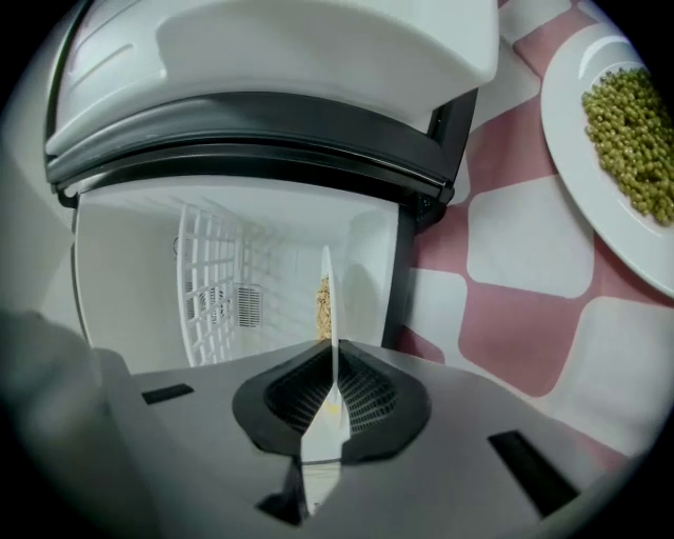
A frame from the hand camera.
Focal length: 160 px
farther from camera: the spot at pixel (219, 171) or the spot at pixel (452, 136)?
spot at pixel (219, 171)

Looking at this photo, what's the depth of the spot at pixel (305, 154)? Report lengths in inches. Leave out the unit.
3.2

Is the spot at pixel (407, 177) more remote from the camera than the spot at pixel (219, 205)? Write 1 for yes and 0 for no.
0

Give the 3D distance separating the spot at pixel (389, 124) and the spot at pixel (440, 293). Report lengths in inches. Leave out the unit.
5.7

Find the distance between the spot at pixel (440, 293) and the camera. Report lengths in inches. Leave out the unit.
5.5

